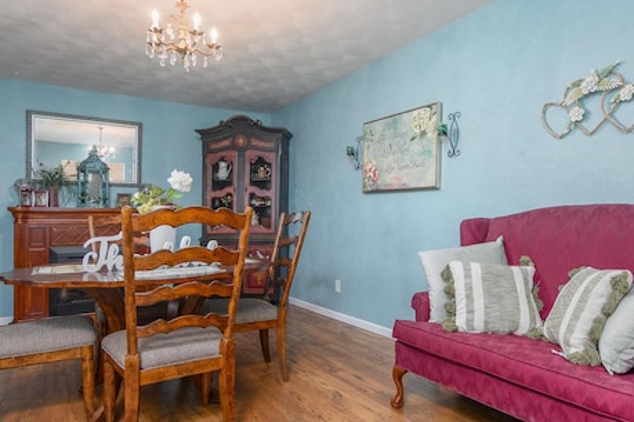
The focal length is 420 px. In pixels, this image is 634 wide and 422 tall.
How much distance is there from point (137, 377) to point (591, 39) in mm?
2672

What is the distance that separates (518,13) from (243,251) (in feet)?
7.06

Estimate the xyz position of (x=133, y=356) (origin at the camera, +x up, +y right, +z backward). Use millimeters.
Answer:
(-565, -707, -1718)

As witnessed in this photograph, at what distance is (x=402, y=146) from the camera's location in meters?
3.34

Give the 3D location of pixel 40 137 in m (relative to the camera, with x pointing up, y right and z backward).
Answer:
(0.75, -2.74, -4.45)

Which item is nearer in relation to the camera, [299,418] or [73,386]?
[299,418]

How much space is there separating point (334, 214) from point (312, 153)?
81 cm

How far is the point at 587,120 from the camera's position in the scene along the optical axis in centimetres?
212

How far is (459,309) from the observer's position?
6.69ft

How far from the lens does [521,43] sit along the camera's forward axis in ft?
8.02

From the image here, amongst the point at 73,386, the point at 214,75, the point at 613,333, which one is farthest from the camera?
the point at 214,75

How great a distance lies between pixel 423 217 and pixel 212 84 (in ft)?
8.49

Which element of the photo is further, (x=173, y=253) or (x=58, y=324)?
(x=58, y=324)

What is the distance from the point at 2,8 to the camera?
2842 millimetres

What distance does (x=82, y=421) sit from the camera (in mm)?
2159

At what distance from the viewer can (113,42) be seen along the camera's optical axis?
10.9 ft

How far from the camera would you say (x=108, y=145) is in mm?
4714

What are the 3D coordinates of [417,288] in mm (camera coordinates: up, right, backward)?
(-595, 780, -3196)

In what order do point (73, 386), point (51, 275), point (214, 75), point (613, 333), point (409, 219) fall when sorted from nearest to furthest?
1. point (613, 333)
2. point (51, 275)
3. point (73, 386)
4. point (409, 219)
5. point (214, 75)

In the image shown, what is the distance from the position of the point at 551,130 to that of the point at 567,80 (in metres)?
0.28

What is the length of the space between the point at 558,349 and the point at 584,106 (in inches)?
50.0

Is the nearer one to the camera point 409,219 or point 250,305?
point 250,305

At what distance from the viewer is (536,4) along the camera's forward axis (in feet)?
7.73
